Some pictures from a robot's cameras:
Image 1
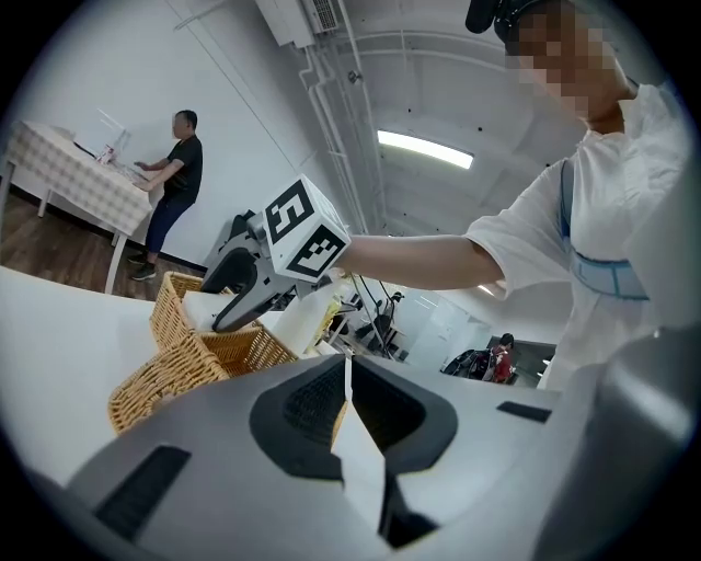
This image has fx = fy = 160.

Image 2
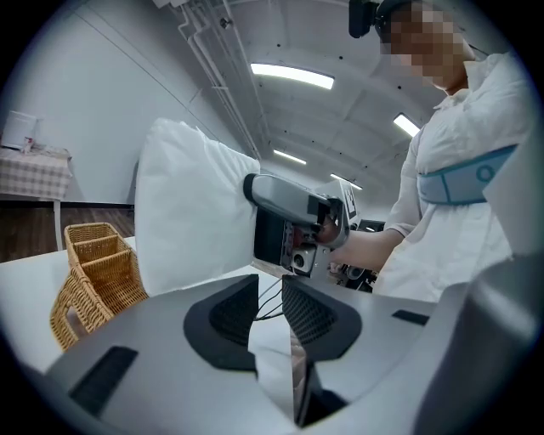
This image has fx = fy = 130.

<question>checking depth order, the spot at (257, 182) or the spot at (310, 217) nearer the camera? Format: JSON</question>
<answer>{"answer": "spot at (257, 182)"}</answer>
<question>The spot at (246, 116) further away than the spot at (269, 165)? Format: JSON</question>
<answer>{"answer": false}</answer>
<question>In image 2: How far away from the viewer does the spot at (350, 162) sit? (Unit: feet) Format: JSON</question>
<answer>{"answer_ft": 13.7}</answer>
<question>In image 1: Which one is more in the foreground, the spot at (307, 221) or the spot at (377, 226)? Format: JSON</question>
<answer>{"answer": "spot at (307, 221)"}</answer>
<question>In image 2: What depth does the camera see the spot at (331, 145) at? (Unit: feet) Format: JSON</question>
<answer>{"answer_ft": 12.6}</answer>
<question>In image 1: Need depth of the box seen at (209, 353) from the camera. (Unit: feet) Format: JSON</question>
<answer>{"answer_ft": 0.4}</answer>
